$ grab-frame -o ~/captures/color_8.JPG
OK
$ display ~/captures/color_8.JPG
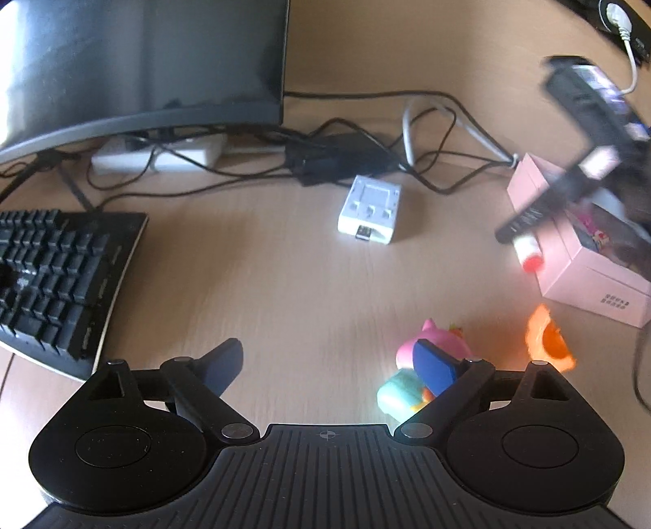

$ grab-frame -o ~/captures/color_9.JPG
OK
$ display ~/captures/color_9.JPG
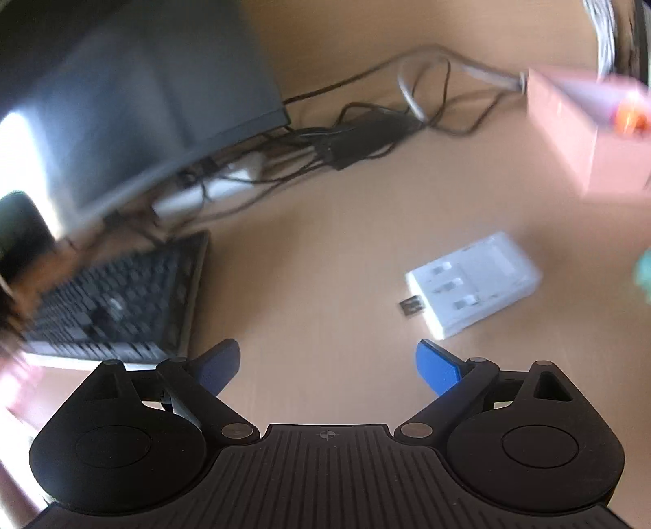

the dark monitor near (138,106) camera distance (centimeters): 22.7
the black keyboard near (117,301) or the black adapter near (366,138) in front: black keyboard
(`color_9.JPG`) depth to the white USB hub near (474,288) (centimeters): 16.3
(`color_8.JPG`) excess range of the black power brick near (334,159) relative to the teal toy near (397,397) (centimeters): 14.9
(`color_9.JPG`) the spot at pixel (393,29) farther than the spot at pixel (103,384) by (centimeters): 20.9
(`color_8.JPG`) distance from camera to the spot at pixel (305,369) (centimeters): 17.6
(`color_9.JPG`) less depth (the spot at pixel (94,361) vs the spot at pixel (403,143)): spot at pixel (94,361)
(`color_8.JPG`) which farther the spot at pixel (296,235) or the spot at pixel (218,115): spot at pixel (296,235)
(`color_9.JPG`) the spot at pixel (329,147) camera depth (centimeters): 31.5
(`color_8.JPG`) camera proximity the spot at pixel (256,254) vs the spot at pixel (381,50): spot at pixel (256,254)
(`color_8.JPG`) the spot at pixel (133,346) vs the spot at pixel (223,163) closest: spot at pixel (133,346)
